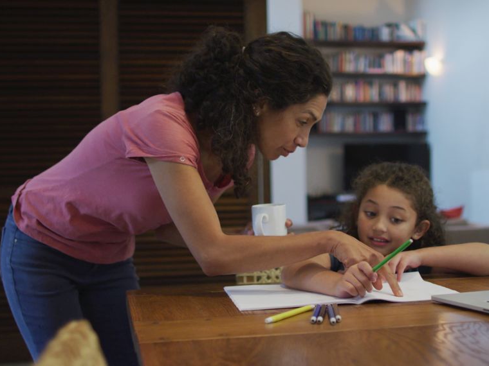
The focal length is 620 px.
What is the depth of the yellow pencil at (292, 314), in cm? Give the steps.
Edge pixels: (264, 322), (315, 306)
True span across the view ~ 8.5 cm
Span in the image = sqrt((315 - 264)**2 + (322 - 306)**2) = 53 px
Depth = focal length * true span / span in the image = 620 * 8.5 / 53 = 99.4 cm
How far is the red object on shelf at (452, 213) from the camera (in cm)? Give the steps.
Edge pixels: (439, 213), (463, 208)
True span across the view ~ 18.8 cm
Span in the image = sqrt((463 - 439)**2 + (213 - 208)**2) = 25 px
Depth = focal length * true span / span in the image = 620 * 18.8 / 25 = 466.2 cm
